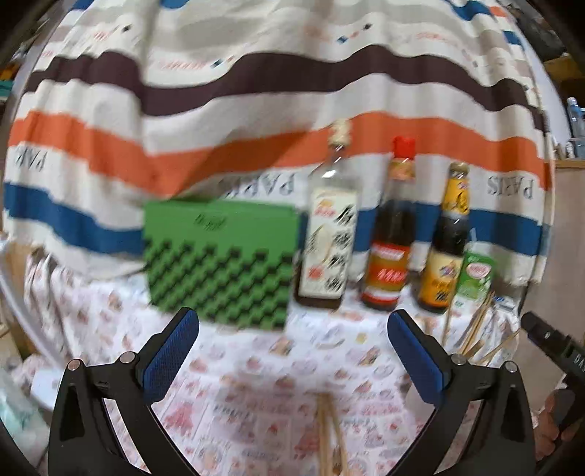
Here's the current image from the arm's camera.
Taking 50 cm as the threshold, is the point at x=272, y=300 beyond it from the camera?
nope
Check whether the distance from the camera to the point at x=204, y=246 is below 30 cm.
yep
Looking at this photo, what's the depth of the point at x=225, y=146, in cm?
27.5 cm
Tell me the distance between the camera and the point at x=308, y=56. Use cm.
25.1 cm
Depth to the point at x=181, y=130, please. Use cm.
25.0 cm
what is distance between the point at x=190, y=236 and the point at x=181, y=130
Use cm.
15.6 cm
